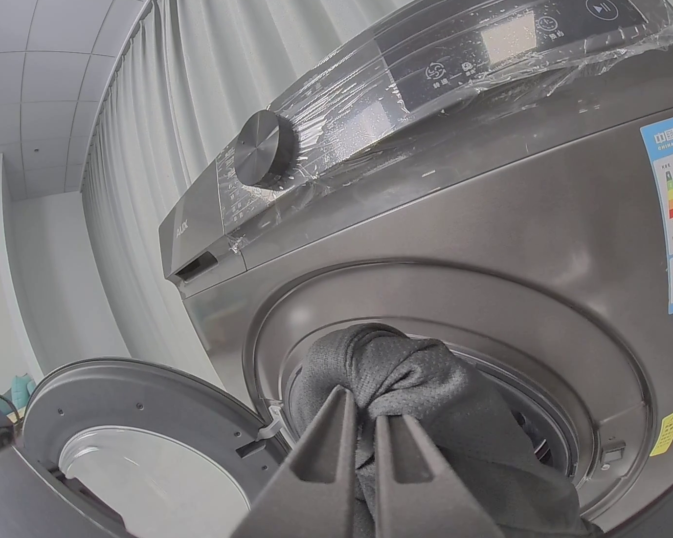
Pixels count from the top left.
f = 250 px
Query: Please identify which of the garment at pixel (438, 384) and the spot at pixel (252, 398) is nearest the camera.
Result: The garment at pixel (438, 384)
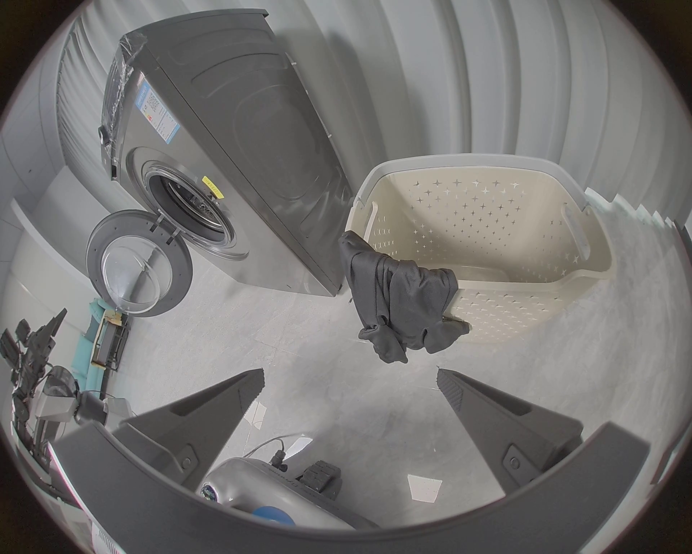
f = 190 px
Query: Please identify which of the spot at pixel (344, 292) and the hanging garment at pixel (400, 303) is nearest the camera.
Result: The hanging garment at pixel (400, 303)
